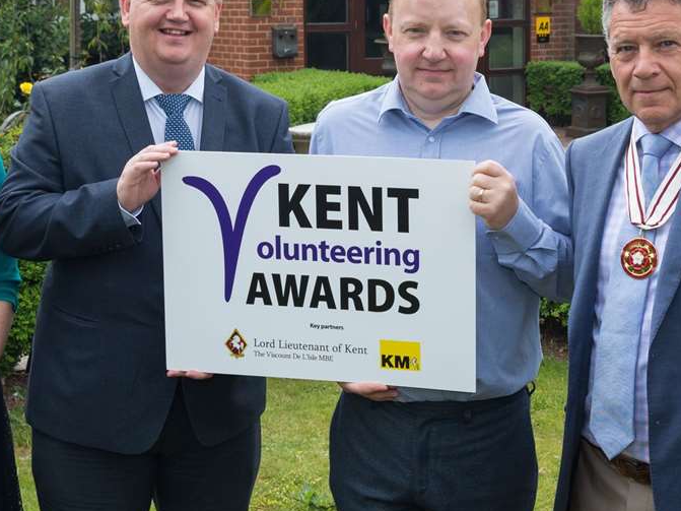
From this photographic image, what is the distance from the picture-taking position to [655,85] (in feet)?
9.74

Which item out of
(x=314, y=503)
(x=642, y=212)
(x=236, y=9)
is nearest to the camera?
(x=642, y=212)

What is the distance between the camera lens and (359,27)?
16.9m

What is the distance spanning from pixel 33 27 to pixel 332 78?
10.9 feet

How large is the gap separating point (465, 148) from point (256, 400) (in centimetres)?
91

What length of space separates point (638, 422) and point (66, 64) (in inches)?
458

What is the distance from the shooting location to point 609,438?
3.06 meters

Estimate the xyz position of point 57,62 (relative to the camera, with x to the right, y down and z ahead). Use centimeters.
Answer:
(-305, -208, 1351)

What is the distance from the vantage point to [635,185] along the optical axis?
3067 mm

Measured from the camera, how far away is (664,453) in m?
2.91

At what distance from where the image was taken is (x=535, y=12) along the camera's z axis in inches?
725

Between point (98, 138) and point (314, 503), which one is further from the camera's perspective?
point (314, 503)

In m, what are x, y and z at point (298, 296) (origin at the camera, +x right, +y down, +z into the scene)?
(-0.11, 0.10, 3.28)

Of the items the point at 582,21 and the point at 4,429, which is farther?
the point at 582,21

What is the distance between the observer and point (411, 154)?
328 centimetres

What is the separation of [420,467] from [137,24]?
52.7 inches

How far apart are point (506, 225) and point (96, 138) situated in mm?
1101

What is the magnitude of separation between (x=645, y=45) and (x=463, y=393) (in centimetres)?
95

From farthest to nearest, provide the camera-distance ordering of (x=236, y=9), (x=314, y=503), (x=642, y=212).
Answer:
(x=236, y=9)
(x=314, y=503)
(x=642, y=212)

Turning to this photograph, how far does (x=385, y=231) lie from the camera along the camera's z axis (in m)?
3.17

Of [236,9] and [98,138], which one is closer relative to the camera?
[98,138]

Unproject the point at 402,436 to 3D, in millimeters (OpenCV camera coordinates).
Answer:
(153, 446, 3164)

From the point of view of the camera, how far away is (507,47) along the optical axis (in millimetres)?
18367
